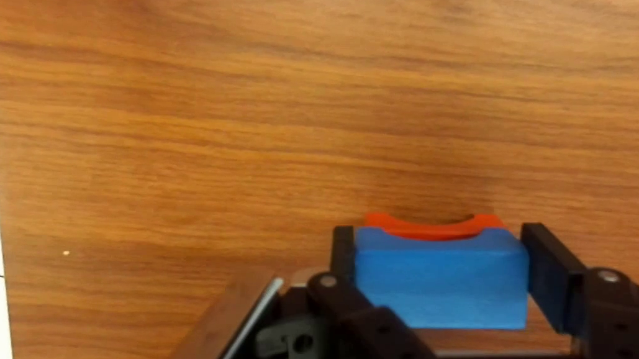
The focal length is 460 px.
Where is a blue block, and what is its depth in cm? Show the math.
Position in the image: (442, 287)
Endpoints: (441, 328), (442, 241)
Size in the image = √((442 − 441)² + (328 − 241)²) = 87 px
Physical size ≈ 3.0 cm
Depth = focal length × physical size / size in the image = 460 × 3.0 / 87 = 15.9 cm
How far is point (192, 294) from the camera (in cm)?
23.4
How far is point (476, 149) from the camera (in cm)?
21.3
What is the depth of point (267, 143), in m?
0.214
